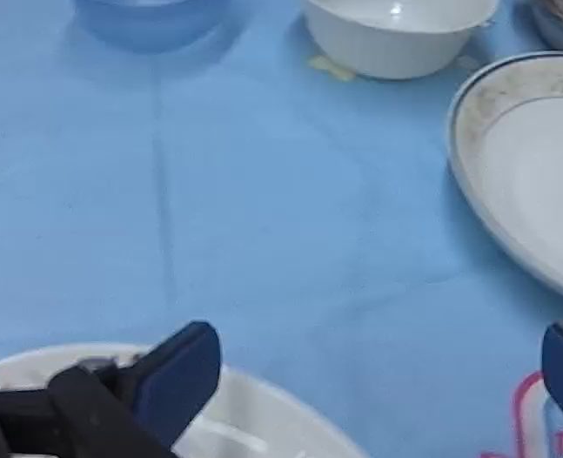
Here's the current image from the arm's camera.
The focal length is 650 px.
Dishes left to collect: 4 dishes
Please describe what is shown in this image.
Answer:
The image shows several dishes arranged on a light blue surface, with the dark fingers of a gripper visible near the bottom.
900 millimetres: is the white bowl at (x=393, y=3) farther than that from the camera?
Answer:
nope
What depth would a depth sensor at the camera report for the blue cloth at (x=211, y=188) (millimetres)?
Answer:
Maybe 296 millimetres.
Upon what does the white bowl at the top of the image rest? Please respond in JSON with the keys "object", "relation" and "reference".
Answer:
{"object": "white bowl", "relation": "on", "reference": "blue cloth"}
Seen from the camera, which is farther off, pixel (x=179, y=94) or pixel (x=256, y=453)?
Answer:
That's pixel (x=179, y=94).
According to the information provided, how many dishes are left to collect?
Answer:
There are 4 dishes left to collect.
Camera distance of pixel (x=187, y=11) (millimetres)?
Answer:
Its depth is about 325 millimetres.
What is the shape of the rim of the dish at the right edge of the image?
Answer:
Curved and rounded
